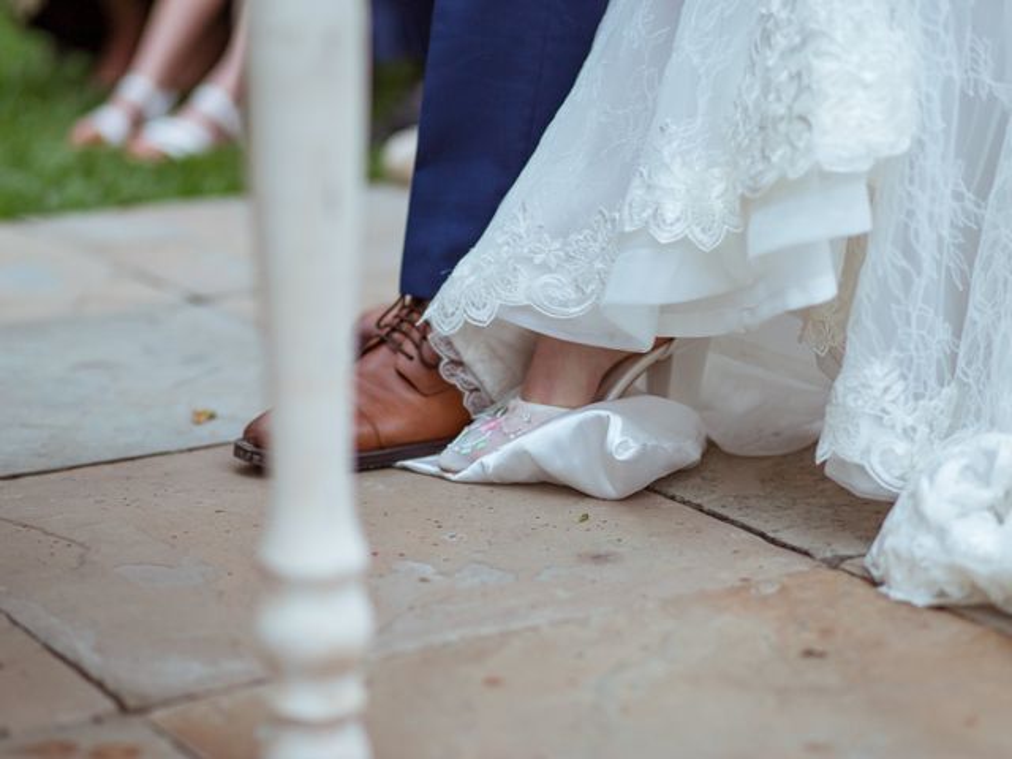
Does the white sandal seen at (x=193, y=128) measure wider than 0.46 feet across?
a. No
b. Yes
a
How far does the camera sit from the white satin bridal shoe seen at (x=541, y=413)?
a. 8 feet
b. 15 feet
a
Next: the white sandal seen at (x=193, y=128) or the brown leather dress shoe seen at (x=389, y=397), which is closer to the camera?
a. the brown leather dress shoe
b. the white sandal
a
